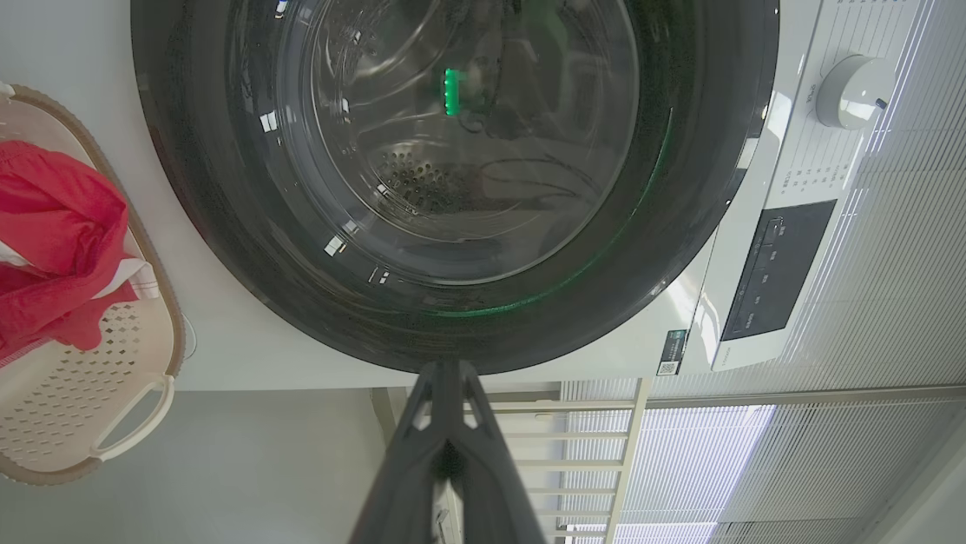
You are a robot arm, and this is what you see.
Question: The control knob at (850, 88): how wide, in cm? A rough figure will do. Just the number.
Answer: 5

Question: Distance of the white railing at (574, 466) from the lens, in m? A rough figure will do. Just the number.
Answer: 1.77

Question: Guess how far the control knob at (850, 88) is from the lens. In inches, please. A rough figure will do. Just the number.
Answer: 12

